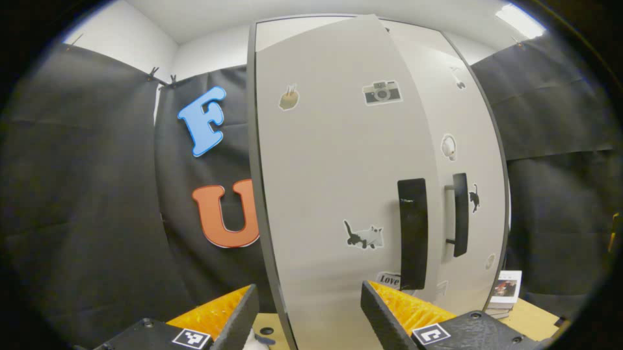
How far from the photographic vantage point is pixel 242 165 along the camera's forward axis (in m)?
0.843

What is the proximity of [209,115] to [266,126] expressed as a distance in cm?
68.6

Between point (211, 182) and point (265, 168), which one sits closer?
point (265, 168)

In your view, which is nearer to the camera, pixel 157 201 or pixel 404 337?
pixel 404 337

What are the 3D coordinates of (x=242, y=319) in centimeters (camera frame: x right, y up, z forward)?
(-3.9, -9.1, 8.5)

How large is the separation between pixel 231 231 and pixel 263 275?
26.2cm

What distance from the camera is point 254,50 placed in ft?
1.125

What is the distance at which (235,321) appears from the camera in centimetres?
7.4

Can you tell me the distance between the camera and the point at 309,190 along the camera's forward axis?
27.7 cm

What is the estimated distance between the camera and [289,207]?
0.289m

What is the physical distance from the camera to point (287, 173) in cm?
29.3

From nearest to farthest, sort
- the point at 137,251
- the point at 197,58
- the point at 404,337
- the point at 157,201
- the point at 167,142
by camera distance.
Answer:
the point at 404,337
the point at 137,251
the point at 157,201
the point at 167,142
the point at 197,58

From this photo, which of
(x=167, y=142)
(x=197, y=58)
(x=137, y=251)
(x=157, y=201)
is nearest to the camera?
(x=137, y=251)

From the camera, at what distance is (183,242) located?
2.550ft

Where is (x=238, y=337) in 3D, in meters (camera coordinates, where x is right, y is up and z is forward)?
(-0.038, -0.094, 0.070)

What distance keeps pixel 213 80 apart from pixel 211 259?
96.6 cm

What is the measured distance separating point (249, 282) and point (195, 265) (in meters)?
0.276

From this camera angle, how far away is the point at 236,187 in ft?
2.732

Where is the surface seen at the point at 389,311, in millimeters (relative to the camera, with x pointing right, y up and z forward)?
(43, -82, 83)

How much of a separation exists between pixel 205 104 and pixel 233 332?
1.001 m

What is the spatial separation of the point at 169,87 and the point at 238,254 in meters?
1.012

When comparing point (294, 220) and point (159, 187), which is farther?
point (159, 187)

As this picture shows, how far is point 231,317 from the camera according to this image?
7.5 cm
